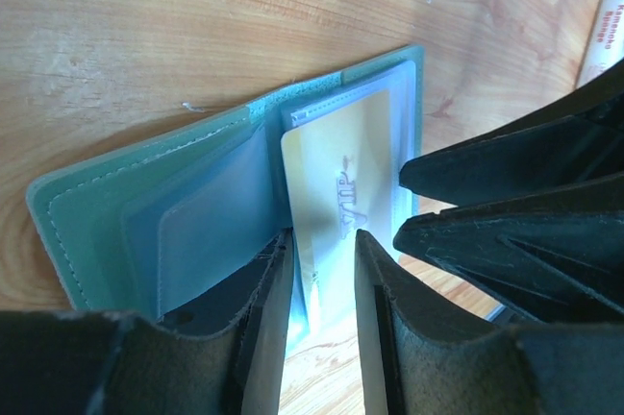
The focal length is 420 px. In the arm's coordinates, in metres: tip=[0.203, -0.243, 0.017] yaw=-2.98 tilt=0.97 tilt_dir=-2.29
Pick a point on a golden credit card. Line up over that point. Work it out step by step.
Golden credit card: pixel (338, 170)
Going straight down, the gripper lands at: (317, 235)
Offset right in the image ≈ 0.010 m
Offset up in the image ≈ 0.023 m
Image right, in the arm's axes = (cos(yaw), sin(yaw)) = (cos(-2.98), sin(-2.98)) = (-0.987, -0.161)
Image up, in the arm's axes = (-sin(yaw), cos(yaw)) = (0.161, -0.987)
Move = offset right · image right + offset up · image up = 0.010 · (-0.987, -0.161) + 0.023 · (0.161, -0.987) = (-0.006, -0.024) m
Goal = tip + move = (0.203, -0.243) + (-0.006, -0.024) = (0.197, -0.267) m
Distance to move = √((-0.006)² + (-0.024)²) = 0.025 m
Lined up already (within 0.02 m)? 0.025 ≥ 0.02, so no
